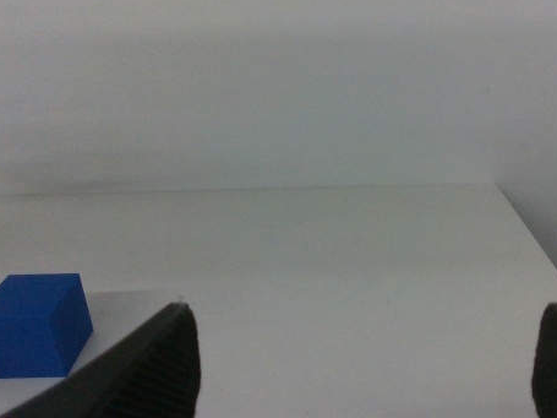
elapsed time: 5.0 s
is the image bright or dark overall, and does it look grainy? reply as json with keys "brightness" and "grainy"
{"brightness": "bright", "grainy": true}
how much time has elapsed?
5.0 seconds have elapsed.
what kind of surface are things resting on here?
a plain, whitish flat surface
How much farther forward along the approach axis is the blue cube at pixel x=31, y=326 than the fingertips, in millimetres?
199 mm
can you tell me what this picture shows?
a blue cube sits at the left of a mostly empty pale surface, with dark gripper fingers poking in at the bottom left and right edge.
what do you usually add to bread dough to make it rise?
yeast
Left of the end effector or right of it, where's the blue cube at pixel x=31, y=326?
Left
